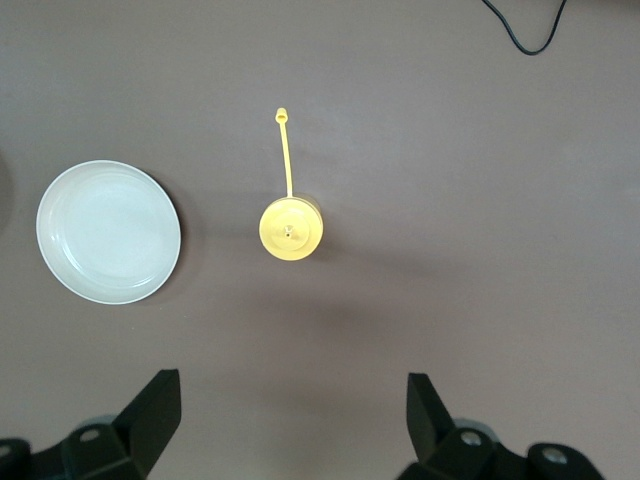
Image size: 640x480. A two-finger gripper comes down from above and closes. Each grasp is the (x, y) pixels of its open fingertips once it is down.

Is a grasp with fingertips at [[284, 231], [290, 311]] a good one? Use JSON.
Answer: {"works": false, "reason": "finger_hits_object"}

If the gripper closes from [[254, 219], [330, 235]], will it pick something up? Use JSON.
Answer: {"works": true}

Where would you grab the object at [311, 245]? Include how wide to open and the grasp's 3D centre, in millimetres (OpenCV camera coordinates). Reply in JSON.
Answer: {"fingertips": [[261, 201], [323, 253]], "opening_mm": 82, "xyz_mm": [-31, -15, 396]}

